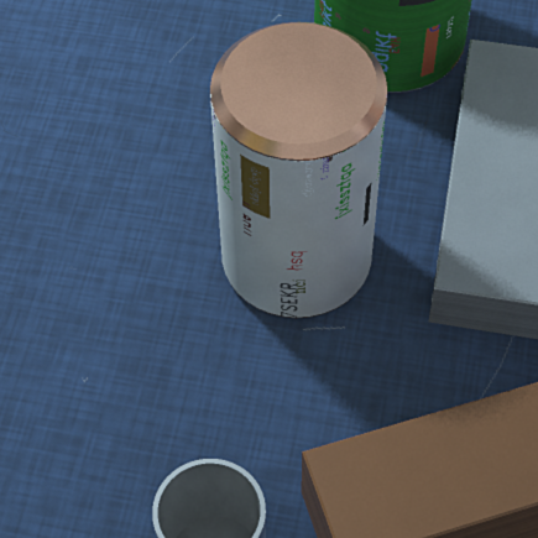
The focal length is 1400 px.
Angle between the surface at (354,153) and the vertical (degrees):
0
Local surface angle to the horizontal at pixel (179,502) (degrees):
89
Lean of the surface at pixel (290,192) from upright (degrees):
0
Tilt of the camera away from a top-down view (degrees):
32
